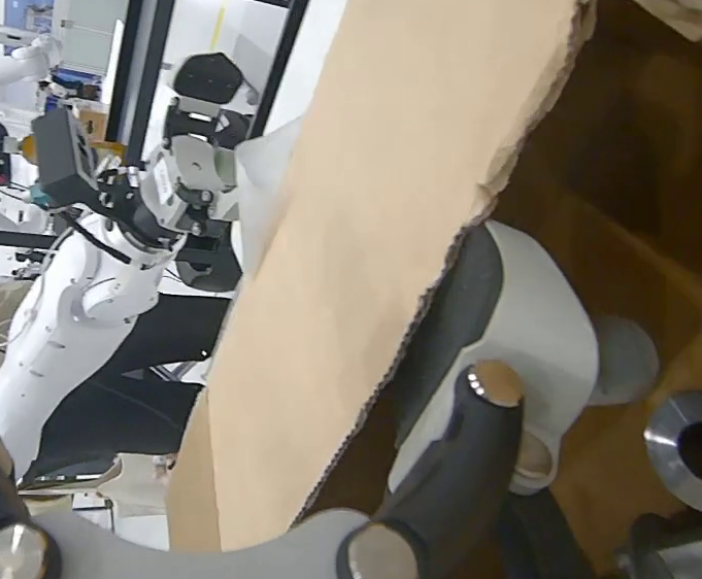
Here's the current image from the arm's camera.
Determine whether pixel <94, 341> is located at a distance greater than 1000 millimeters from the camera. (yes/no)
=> no
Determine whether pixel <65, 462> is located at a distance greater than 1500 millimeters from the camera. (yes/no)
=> no
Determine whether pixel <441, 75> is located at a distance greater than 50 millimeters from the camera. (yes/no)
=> yes
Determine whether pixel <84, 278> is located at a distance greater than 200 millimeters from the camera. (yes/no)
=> yes
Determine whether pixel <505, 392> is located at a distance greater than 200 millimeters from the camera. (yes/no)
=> no
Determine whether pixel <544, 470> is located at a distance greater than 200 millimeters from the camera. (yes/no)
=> no
